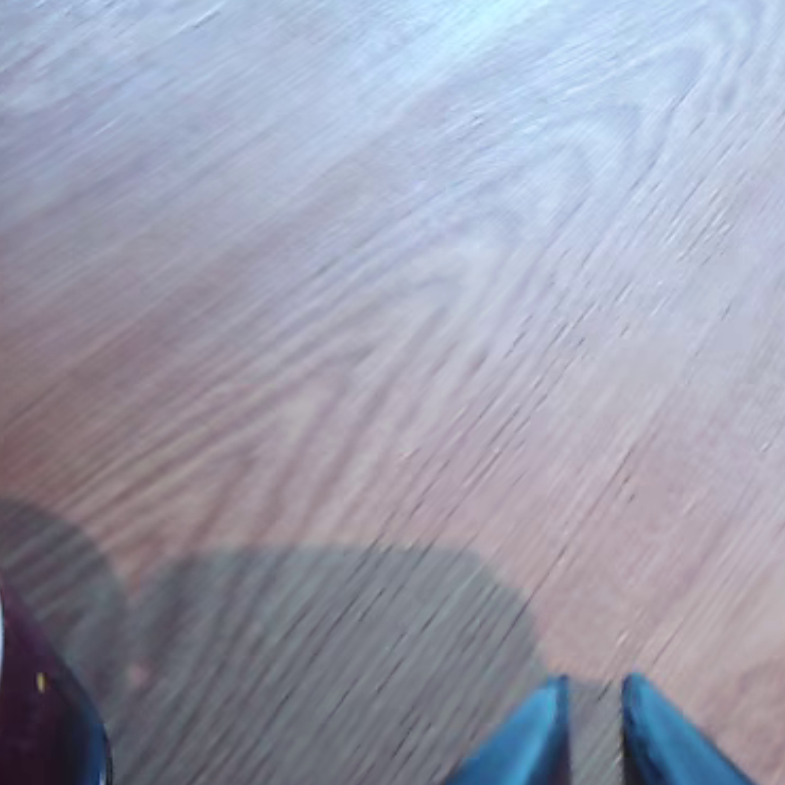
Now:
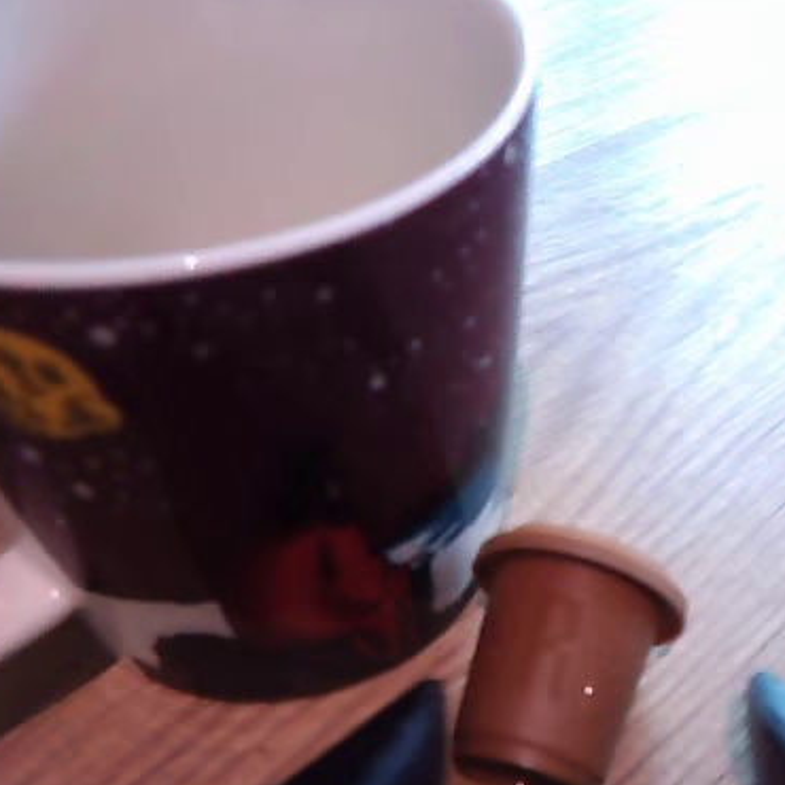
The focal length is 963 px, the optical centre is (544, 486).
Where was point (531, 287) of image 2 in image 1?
[126, 491]
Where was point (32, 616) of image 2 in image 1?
out of view
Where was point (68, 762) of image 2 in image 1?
out of view
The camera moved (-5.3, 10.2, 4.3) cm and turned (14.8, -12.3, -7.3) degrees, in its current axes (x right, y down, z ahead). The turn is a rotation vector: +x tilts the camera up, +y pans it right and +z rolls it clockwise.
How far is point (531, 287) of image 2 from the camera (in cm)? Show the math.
In image 1: (126, 491)
Lens distortion: small
With the camera's turn undone = (126, 491) rotated by (-14.8, 12.3, 7.3) degrees = (333, 698)
Shift in y = 698 - 287 = 411 px
Pixels from centre = 698 - 486 = 212 px
Depth = (focal length × move down - pixels from centre × move ahead) / shift = (963 × 10.2 - 212 × 4.3) / 411 = (9822.6 - 911.6) / 411 = 8911 / 411 = 21.7 cm
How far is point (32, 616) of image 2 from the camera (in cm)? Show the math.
In image 1: out of view, so can't triangulate
Estimated depth ≈ 12.0 cm
